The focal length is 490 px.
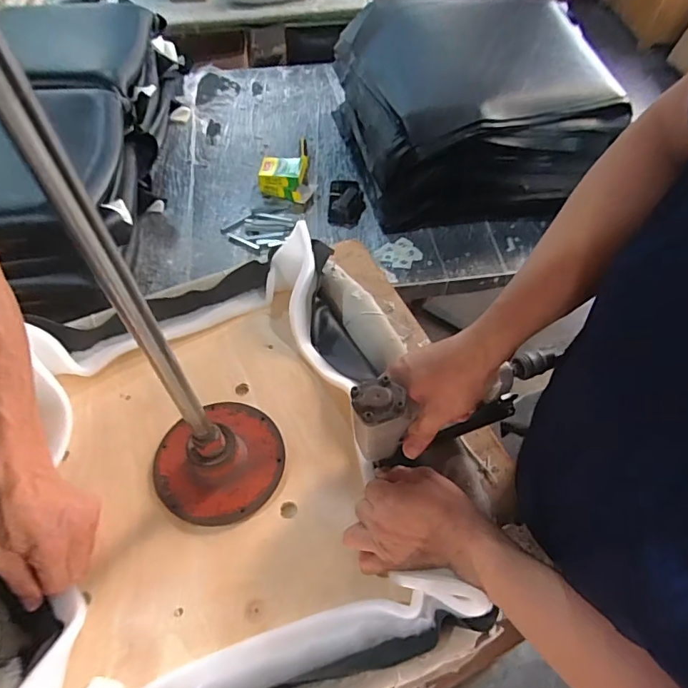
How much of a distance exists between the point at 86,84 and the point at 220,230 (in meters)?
0.421

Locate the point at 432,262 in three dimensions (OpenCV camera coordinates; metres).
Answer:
(0.220, -0.200, 1.205)

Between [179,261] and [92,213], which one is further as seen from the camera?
[179,261]

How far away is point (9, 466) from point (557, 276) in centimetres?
51.8

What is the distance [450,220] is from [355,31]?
0.549 meters

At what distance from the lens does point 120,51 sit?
1418 millimetres

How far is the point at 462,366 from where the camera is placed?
0.428 meters

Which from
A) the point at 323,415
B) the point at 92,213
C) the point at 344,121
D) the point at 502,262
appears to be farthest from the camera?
the point at 344,121

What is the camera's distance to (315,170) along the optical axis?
4.589ft

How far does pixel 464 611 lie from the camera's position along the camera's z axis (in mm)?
427

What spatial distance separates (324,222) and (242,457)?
875mm

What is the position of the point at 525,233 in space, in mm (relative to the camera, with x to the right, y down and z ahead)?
(470, -284, 1255)

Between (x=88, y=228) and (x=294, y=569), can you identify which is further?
(x=294, y=569)

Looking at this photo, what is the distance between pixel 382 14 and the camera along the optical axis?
1296 millimetres

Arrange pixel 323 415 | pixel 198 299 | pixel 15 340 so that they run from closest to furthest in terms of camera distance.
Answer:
pixel 15 340 → pixel 323 415 → pixel 198 299

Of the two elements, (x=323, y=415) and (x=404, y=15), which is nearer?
(x=323, y=415)

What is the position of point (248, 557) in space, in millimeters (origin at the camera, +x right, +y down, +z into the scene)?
(-99, 225, 501)

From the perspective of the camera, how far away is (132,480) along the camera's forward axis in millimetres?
539

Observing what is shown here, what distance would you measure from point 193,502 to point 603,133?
1.169 metres

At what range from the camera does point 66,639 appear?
1.418 ft

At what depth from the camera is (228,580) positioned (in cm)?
49.0

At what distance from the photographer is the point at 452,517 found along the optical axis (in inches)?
17.57

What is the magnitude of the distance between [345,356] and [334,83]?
134.8cm
